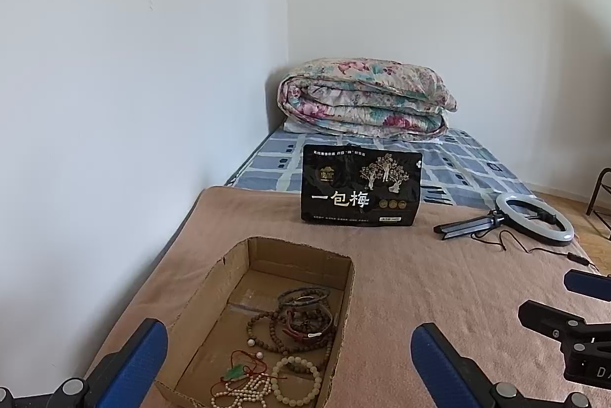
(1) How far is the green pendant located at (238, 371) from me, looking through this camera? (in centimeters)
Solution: 31.8
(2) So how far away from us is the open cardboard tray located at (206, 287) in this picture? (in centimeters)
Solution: 36.9
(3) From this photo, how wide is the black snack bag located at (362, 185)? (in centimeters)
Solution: 15.2
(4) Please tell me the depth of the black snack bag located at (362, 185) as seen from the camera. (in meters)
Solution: 0.558
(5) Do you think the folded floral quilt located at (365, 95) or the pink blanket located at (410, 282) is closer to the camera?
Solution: pink blanket
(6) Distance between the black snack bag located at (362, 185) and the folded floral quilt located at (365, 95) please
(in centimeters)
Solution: 71.7
